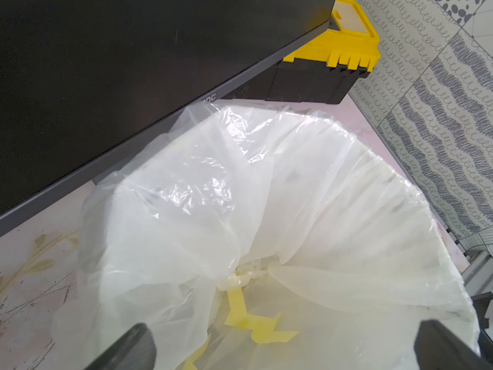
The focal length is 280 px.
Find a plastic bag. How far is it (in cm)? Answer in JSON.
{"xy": [259, 190], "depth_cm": 21.4}
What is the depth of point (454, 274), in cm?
19.5
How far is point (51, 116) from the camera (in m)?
0.169
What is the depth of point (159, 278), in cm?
14.6
